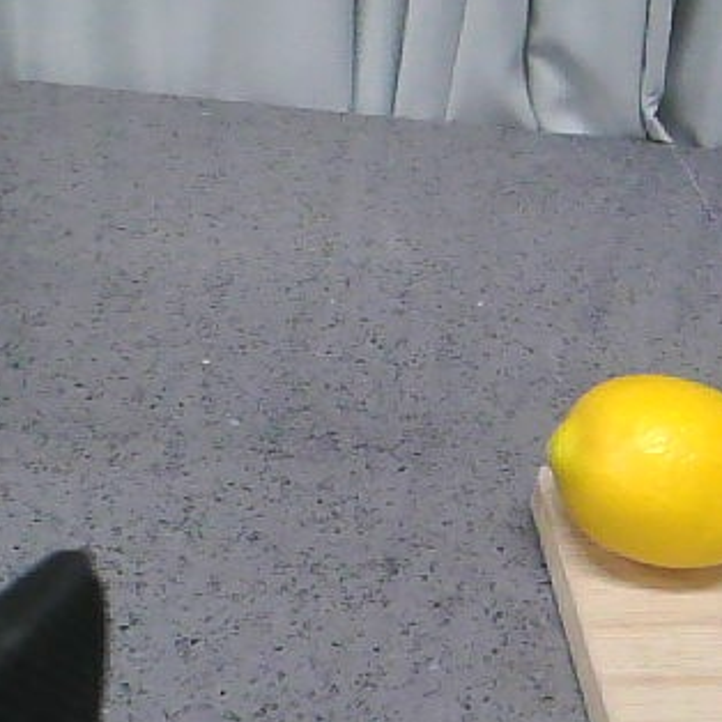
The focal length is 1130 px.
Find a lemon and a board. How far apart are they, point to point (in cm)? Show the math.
Lemon: at (672, 474), depth ≈ 36.0 cm
Board: at (681, 654), depth ≈ 37.1 cm
Offset in the image plane ≈ 6.0 cm
Depth offset = 37.1 - 36.0 = 1.1 cm
Total distance = √(offset in the image plane² + depth offset²) = √(6.0² + 1.1²) = 6.1 cm
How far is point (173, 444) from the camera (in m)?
0.438
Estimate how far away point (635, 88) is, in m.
0.703
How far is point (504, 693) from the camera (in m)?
0.369
